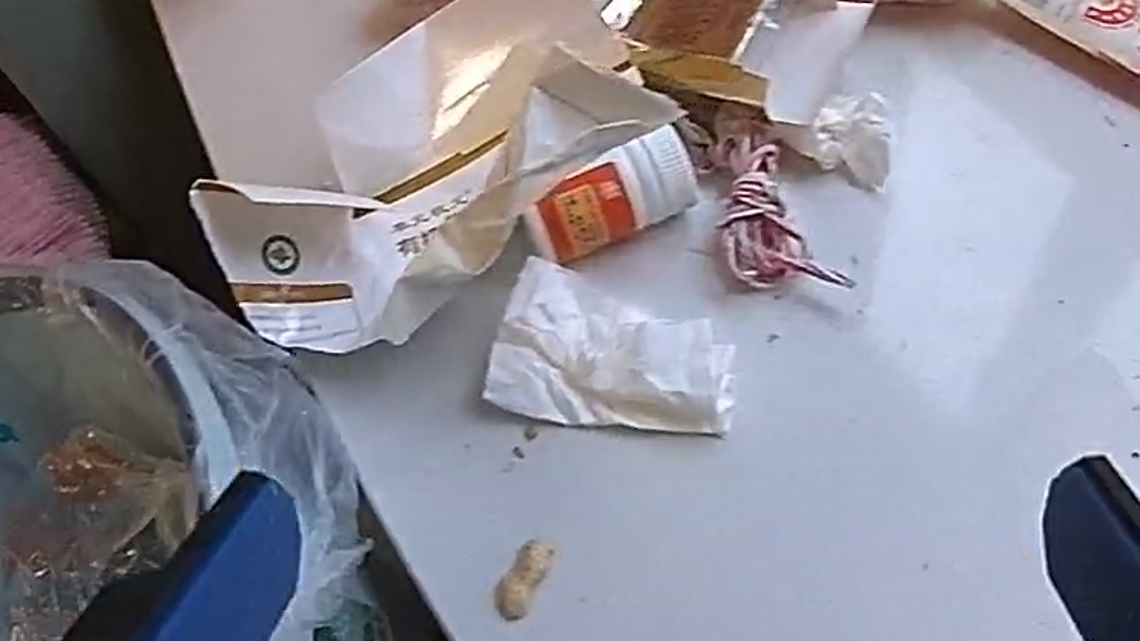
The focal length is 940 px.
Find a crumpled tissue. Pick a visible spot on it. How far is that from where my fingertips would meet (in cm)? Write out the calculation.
Where the fingertips would meet: at (673, 486), depth ~ 12.9 cm
Crumpled tissue: at (609, 364), depth ~ 34.8 cm
Ahead = object depth - fingertip depth = 34.8 - 12.9 = 21.9 cm
Right of the fingertips ~ -2.2 cm
Down from the fingertips ~ 1.4 cm
Distance = sqrt(ahead**2 + right**2 + down**2) = sqrt(21.9**2 + (-2.2)**2 + 1.4**2) = 22.1 cm
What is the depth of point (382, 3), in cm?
49.7
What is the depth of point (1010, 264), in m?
0.373
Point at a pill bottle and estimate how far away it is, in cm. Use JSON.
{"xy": [609, 195], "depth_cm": 36.8}
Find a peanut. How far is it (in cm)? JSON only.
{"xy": [525, 578], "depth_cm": 31.7}
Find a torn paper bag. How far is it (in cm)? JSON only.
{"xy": [433, 118], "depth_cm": 41.6}
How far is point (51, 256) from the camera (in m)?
0.551
